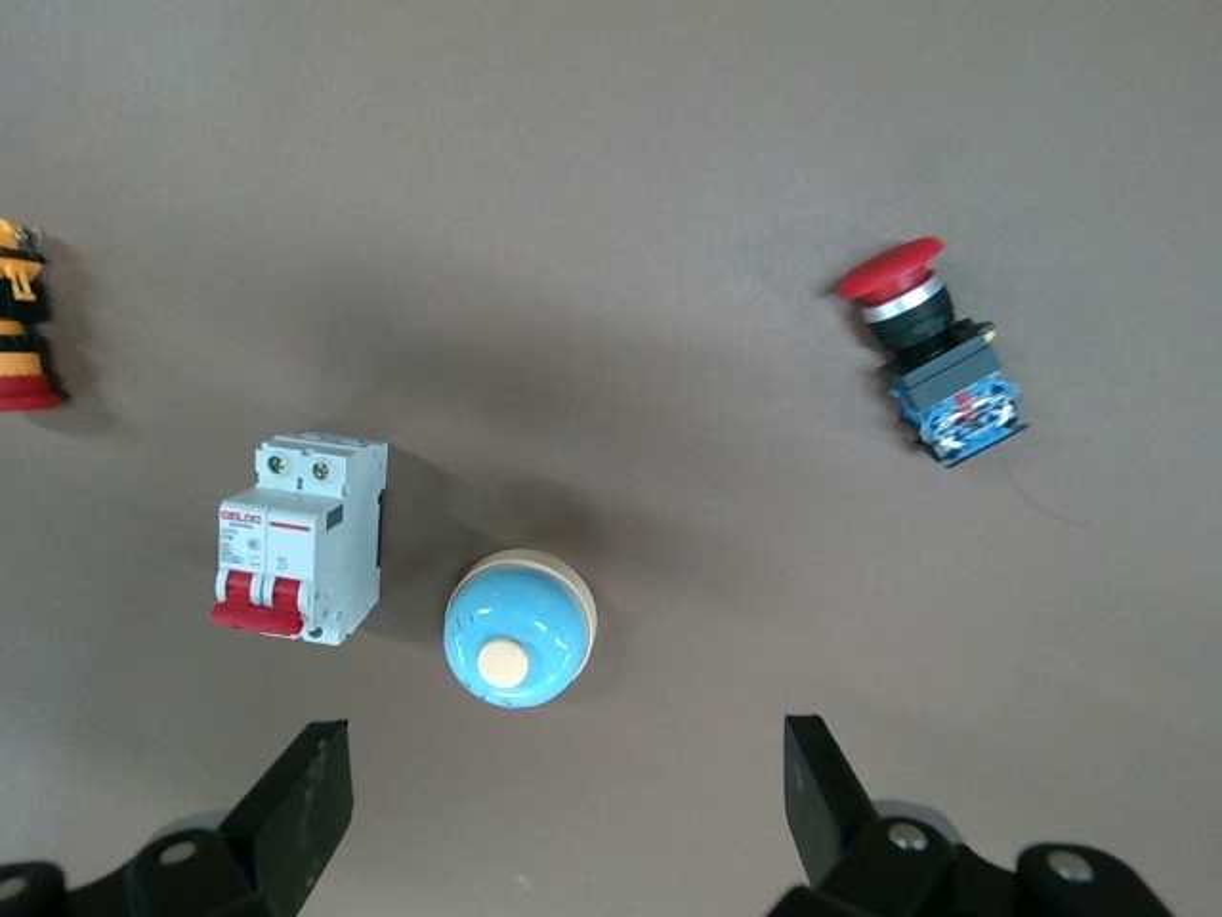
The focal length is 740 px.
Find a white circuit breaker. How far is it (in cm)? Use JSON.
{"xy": [304, 533], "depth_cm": 25.4}
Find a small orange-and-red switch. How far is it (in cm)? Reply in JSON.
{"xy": [25, 323], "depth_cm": 30.3}
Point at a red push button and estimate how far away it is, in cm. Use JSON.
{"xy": [928, 356], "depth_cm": 26.5}
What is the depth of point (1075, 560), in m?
0.297
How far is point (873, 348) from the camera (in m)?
0.289
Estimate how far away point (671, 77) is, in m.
0.274
